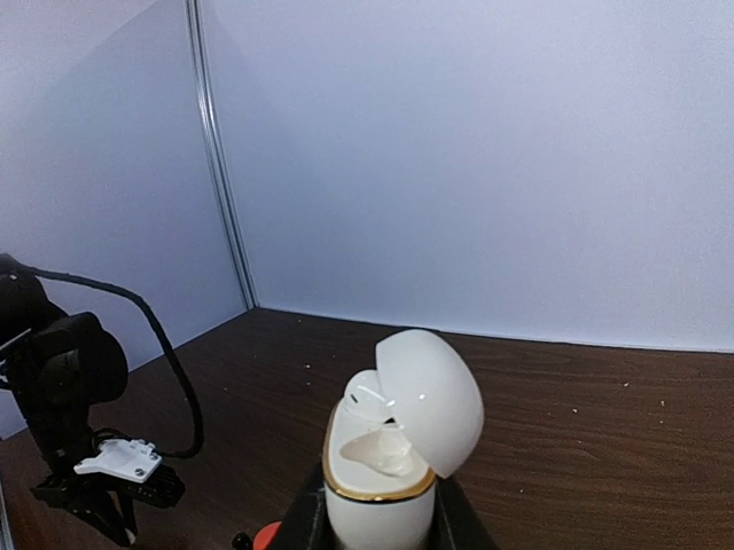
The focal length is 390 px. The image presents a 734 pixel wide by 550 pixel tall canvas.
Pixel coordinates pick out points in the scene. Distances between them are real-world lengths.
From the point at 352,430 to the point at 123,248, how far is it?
0.855 metres

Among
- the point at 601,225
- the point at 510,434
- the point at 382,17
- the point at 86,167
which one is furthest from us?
the point at 86,167

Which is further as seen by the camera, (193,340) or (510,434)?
(193,340)

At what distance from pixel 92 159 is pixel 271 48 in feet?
1.483

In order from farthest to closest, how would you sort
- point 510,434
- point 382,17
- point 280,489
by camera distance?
point 382,17 → point 510,434 → point 280,489

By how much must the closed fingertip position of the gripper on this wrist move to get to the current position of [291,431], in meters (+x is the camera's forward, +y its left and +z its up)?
(0.366, 0.104, -0.147)

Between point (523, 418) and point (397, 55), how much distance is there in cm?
57.3

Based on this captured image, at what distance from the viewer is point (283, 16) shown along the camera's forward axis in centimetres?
67.0

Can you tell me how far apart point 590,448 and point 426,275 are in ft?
1.368

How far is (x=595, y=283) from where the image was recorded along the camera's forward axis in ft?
1.700

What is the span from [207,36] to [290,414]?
916 mm

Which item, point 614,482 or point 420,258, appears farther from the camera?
point 420,258

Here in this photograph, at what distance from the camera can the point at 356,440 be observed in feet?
0.240

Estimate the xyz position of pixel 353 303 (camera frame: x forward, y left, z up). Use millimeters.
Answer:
(806, 39, -64)

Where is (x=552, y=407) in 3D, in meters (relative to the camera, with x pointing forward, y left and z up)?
(0.414, -0.215, -0.162)

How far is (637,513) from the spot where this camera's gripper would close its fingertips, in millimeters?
312

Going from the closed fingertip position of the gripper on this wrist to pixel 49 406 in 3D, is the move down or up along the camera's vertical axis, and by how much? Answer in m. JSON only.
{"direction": "down", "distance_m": 0.057}

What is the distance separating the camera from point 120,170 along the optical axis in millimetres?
714

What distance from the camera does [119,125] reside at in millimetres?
698

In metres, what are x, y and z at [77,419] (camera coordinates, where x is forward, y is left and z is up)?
(0.250, 0.254, -0.127)

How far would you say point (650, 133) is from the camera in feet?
1.342

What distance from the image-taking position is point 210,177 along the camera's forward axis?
91.1 centimetres

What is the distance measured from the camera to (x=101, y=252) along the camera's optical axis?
689 mm

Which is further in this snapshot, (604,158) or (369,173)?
(369,173)

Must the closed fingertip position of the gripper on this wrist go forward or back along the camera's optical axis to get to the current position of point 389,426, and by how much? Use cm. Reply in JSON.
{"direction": "back", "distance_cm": 1.8}

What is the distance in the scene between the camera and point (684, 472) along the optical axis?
255mm

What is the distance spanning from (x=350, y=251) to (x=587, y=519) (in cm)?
61.9
